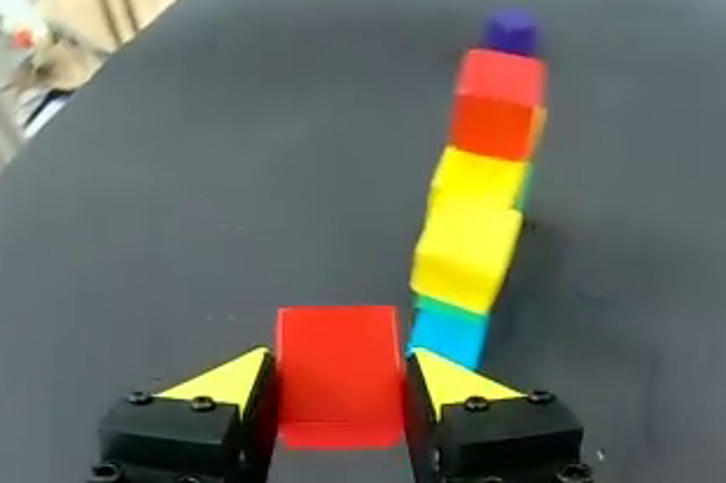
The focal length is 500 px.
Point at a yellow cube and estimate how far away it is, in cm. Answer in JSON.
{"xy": [465, 250], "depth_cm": 16.3}
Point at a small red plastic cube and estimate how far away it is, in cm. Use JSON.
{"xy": [339, 355], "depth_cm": 11.1}
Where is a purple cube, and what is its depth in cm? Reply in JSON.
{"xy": [512, 31], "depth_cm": 35.5}
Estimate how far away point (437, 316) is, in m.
0.20
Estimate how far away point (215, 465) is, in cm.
6.7
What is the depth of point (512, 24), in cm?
35.8
